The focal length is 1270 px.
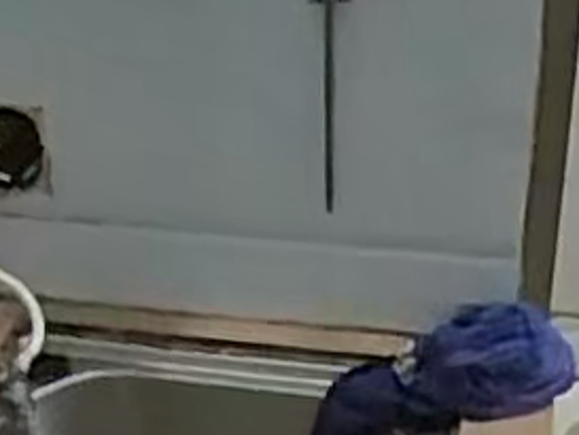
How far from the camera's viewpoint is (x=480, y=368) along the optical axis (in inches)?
36.38

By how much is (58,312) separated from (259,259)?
0.607 ft

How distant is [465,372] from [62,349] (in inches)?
12.72

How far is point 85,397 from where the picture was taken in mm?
984

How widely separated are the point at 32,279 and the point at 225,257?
17.0 cm

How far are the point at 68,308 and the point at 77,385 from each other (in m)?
0.104

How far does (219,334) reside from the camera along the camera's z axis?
39.78 inches

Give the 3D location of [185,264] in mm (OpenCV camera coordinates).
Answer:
(-85, 38, 1031)

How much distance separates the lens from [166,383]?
3.244 ft

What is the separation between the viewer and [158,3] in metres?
0.968

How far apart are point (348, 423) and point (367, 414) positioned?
1.8 cm

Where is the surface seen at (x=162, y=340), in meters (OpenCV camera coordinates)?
(-0.102, 0.099, 1.012)

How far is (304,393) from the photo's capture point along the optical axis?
0.973m

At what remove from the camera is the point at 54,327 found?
1038 mm

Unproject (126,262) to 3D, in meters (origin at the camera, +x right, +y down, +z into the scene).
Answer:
(-0.134, 0.037, 1.036)

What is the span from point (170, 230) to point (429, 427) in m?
0.257

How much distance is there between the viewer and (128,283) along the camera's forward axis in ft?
3.434

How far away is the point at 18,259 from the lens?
3.426 ft
